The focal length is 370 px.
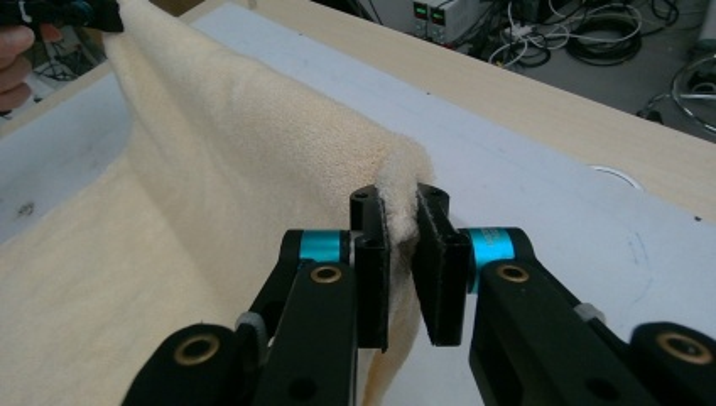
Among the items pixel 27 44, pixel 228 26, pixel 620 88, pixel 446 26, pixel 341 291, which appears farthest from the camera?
pixel 446 26

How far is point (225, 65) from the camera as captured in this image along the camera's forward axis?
0.220 metres

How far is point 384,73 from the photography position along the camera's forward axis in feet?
1.139

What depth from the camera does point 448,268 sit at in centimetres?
7.8

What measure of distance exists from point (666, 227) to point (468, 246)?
0.196m

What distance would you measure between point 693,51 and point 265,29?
1.325 meters

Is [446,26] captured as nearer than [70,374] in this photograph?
No

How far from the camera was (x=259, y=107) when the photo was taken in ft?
0.637

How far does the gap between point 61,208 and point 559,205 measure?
41.9cm

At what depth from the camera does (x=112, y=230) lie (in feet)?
1.007

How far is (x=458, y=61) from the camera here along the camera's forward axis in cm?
35.9

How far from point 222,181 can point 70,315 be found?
15.5 centimetres

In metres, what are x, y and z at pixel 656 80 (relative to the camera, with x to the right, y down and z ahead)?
(0.891, -0.364, 1.087)

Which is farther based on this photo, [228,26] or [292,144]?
[228,26]

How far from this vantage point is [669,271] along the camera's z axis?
19.1cm

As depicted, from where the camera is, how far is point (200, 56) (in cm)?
23.1

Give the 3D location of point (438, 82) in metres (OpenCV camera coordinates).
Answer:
(0.075, -0.112, 0.341)

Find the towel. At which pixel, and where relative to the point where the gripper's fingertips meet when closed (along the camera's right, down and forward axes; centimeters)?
(171,222), offset (-15.7, 0.9, 17.9)
